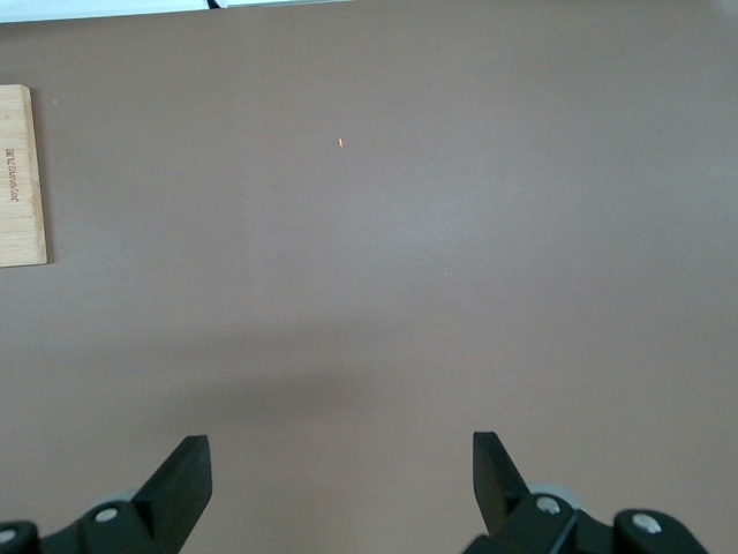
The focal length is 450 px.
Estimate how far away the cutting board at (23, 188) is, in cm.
60.5
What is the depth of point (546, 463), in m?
0.626
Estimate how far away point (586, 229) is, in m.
0.618
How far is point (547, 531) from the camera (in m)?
0.095
